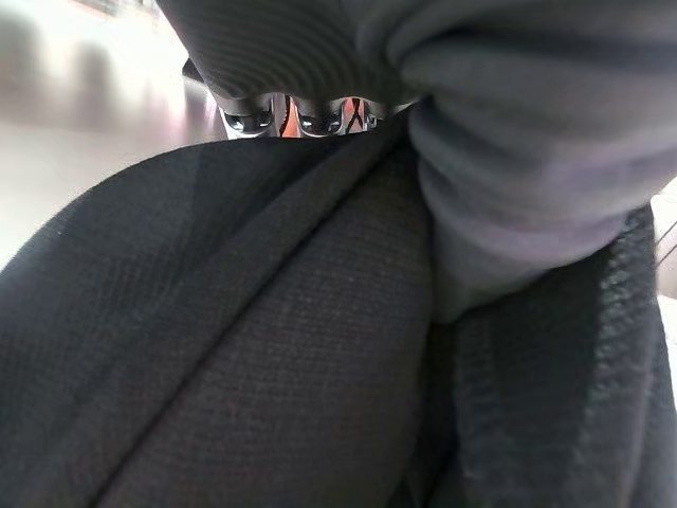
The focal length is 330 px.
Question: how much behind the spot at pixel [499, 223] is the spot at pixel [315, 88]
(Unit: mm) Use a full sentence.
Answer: From the camera, the spot at pixel [315, 88] is more distant than the spot at pixel [499, 223] by 20 mm.

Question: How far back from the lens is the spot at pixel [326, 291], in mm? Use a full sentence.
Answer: The estimated depth of the spot at pixel [326, 291] from the camera is 63 mm.

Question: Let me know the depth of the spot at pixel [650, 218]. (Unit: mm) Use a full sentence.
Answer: The spot at pixel [650, 218] sits 60 mm from the camera.

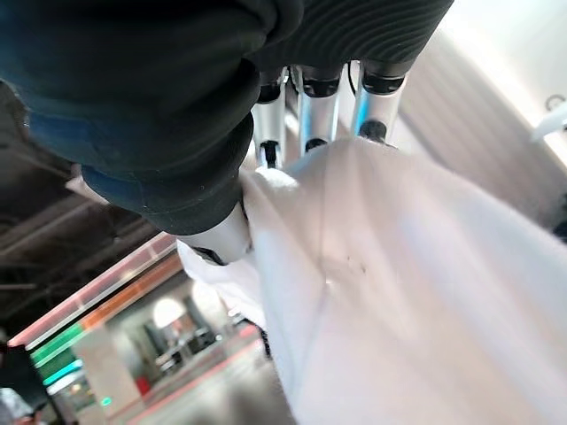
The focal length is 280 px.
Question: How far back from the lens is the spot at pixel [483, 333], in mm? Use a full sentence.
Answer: The estimated depth of the spot at pixel [483, 333] from the camera is 82 mm.

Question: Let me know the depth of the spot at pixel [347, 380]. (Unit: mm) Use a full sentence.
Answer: The spot at pixel [347, 380] sits 77 mm from the camera.

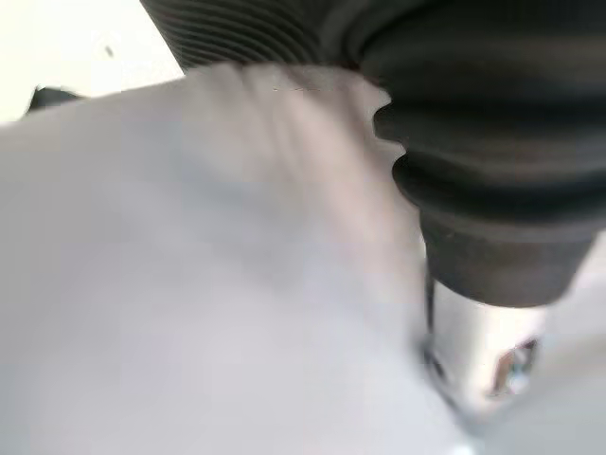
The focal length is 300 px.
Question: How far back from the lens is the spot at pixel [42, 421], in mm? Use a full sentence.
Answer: The estimated depth of the spot at pixel [42, 421] from the camera is 130 mm.

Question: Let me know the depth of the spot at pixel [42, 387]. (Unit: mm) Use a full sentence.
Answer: The spot at pixel [42, 387] sits 135 mm from the camera.

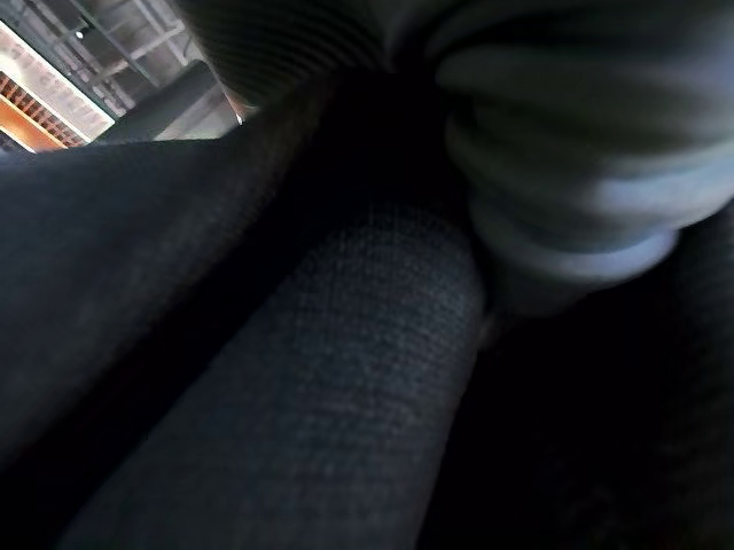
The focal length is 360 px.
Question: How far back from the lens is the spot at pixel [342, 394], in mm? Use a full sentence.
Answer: The estimated depth of the spot at pixel [342, 394] from the camera is 46 mm.

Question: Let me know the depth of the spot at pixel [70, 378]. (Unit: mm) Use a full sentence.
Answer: The spot at pixel [70, 378] sits 60 mm from the camera.

